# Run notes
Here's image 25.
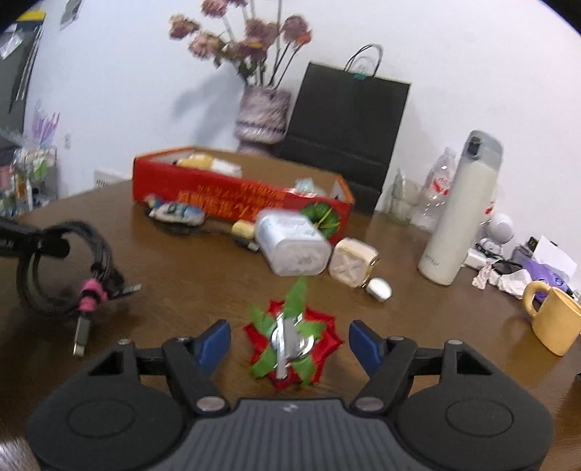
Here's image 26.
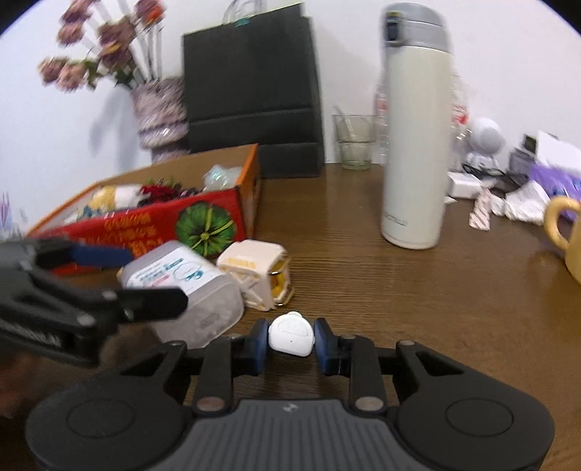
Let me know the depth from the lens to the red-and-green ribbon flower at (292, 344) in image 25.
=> Approximately 14.7 centimetres.
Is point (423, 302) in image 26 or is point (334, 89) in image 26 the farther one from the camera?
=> Probably point (334, 89) in image 26.
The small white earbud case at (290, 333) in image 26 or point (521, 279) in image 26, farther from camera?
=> Point (521, 279) in image 26, I'd say.
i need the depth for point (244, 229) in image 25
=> Maybe 34.3 centimetres.
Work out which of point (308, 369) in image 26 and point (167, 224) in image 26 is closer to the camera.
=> Point (308, 369) in image 26 is closest.
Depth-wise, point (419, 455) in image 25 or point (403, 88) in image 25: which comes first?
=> point (419, 455) in image 25
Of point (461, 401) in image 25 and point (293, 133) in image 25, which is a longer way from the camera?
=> Point (293, 133) in image 25 lies farther out.
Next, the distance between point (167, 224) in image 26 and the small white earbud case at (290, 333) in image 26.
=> 17.6 centimetres
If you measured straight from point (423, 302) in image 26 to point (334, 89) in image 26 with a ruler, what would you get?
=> That's roughly 47.3 centimetres.
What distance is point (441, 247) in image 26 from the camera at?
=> That's 24.7 centimetres.
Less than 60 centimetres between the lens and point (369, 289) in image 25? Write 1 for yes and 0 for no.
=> 1
